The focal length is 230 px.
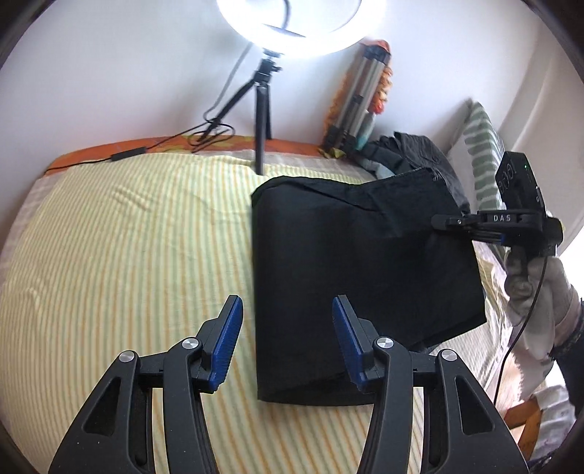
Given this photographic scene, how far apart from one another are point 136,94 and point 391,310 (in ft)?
1.720

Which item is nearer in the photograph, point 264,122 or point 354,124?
point 264,122

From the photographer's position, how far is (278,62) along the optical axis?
337 millimetres

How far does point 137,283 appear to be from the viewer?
0.179m

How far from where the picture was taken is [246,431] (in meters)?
0.127

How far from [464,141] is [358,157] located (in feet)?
1.765

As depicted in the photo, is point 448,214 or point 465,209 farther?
point 465,209

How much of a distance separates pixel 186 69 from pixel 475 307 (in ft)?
1.861

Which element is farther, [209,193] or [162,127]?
[162,127]

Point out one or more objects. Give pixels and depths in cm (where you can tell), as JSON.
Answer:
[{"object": "folded metal stand", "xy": [359, 98], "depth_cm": 40.2}, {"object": "striped bed sheet", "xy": [127, 237], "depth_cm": 20.6}, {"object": "tripod", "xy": [262, 120], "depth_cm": 32.6}, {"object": "striped pillow", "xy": [481, 146]}, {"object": "cable", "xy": [120, 155]}]

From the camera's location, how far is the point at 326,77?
1.283ft

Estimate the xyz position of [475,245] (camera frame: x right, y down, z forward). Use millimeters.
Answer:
(566, 12, 512)

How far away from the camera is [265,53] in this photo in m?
0.265

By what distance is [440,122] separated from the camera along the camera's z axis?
0.594m

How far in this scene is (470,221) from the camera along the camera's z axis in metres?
0.184

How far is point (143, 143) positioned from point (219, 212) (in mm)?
268

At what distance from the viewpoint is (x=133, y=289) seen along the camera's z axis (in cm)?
17.4

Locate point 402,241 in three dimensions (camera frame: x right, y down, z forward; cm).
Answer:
(13.1, 0.0, 23.8)
